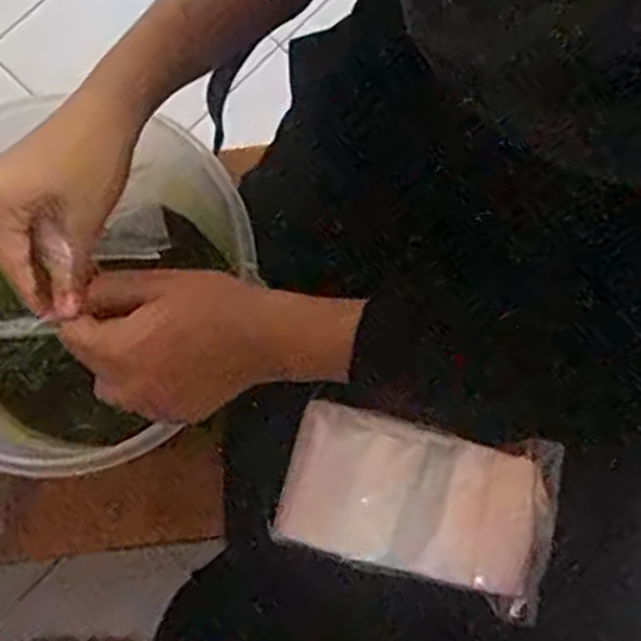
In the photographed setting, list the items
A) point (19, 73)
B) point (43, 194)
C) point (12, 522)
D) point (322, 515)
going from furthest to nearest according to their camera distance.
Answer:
1. point (19, 73)
2. point (12, 522)
3. point (322, 515)
4. point (43, 194)

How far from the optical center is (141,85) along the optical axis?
378 mm

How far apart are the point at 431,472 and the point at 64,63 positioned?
0.95m

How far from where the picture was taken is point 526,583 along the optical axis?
432 mm

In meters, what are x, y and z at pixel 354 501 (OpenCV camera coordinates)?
(0.018, 0.095, 0.423)

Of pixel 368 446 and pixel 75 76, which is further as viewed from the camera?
pixel 75 76

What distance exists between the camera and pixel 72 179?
0.37 meters

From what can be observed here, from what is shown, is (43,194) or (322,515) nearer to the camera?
(43,194)

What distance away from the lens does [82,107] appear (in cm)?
37.2

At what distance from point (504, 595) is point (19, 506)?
1.083ft

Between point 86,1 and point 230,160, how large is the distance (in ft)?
2.15

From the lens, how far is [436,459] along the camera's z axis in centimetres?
43.6

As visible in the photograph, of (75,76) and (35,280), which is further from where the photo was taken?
(75,76)

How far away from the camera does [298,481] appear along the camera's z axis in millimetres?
425

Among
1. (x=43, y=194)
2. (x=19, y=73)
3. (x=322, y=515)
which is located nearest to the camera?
(x=43, y=194)

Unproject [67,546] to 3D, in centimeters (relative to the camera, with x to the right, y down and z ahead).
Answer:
(-18.2, 16.2, 57.2)

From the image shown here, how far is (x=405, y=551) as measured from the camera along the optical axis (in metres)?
0.42

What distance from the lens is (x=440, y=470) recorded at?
0.43 meters

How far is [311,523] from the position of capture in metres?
0.42

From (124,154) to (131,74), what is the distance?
0.125 ft

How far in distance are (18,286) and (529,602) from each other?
0.31 m

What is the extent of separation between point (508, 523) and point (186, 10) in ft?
1.04

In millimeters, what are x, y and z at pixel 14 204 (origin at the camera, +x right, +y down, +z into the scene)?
(-139, -53, 360)
